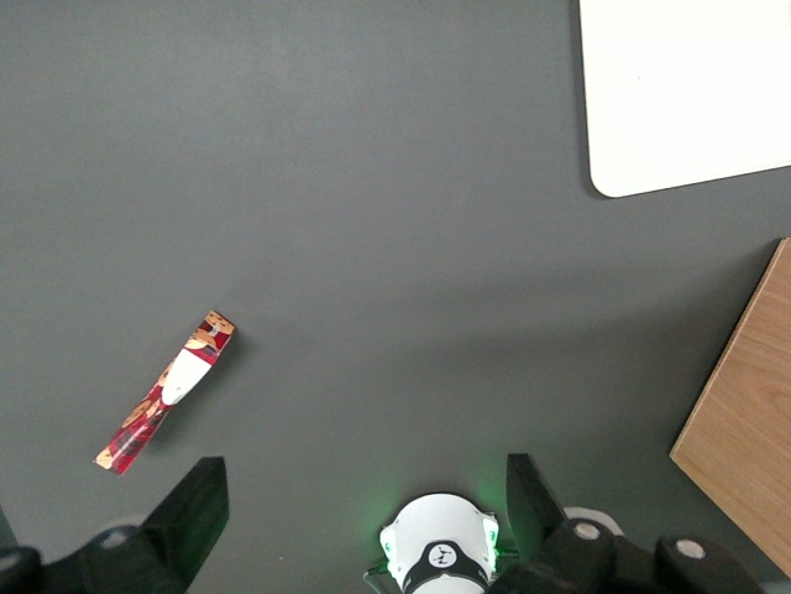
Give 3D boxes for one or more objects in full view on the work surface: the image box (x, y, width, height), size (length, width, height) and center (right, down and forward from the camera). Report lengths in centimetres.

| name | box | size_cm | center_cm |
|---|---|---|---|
| red snack packet | [95, 311, 141, 164] | [23.1, 4.4, 9.5] | [-30.0, 12.4, 63.3] |

